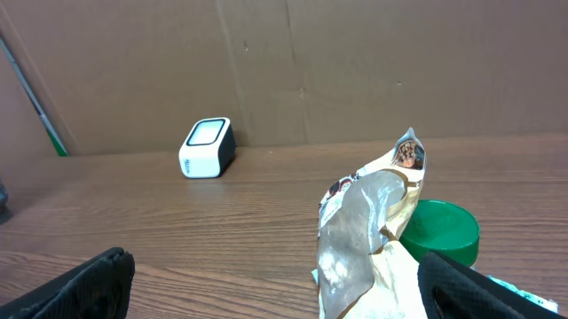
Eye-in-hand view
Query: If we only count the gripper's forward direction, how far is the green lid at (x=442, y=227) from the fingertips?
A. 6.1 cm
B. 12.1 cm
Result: B. 12.1 cm
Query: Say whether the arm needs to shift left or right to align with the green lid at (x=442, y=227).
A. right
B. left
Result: A. right
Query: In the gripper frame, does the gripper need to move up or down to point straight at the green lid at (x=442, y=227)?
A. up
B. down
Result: B. down
